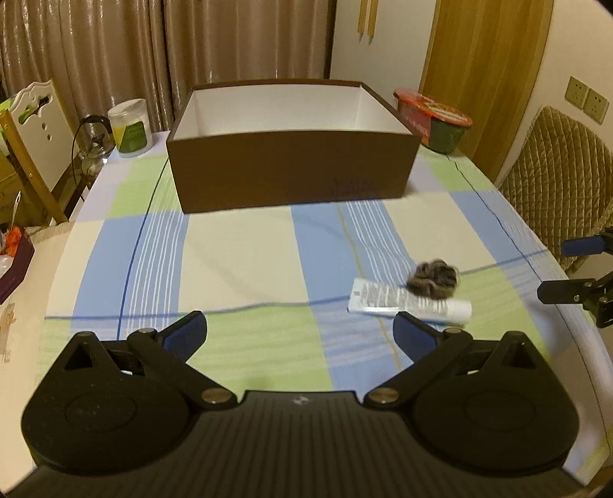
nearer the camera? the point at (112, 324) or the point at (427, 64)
point at (112, 324)

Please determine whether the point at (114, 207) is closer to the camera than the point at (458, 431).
No.

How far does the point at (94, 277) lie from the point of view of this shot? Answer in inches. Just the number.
11.7

